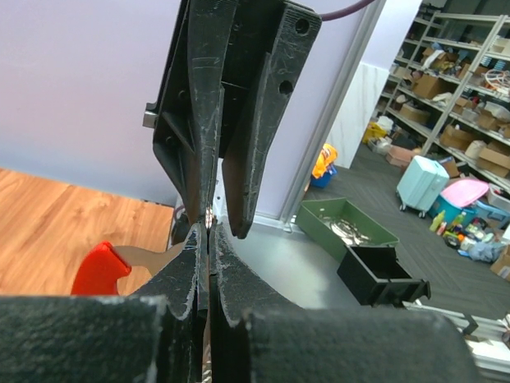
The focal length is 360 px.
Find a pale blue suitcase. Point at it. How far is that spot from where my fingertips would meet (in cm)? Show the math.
Where the fingertips would meet: pixel (207, 230), depth ~ 14.9 cm
Pale blue suitcase: pixel (425, 177), depth ~ 336.4 cm
Forward = object depth - fingertip depth = 336.4 - 14.9 = 321.5 cm
Right of the fingertips ~ 205.3 cm
Down from the fingertips ~ -12.5 cm
Straight-line distance = sqrt(forward**2 + right**2 + down**2) = sqrt(321.5**2 + 205.3**2 + (-12.5)**2) = 381.7 cm
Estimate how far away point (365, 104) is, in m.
3.893
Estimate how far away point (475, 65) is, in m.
4.285
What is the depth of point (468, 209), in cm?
336.3
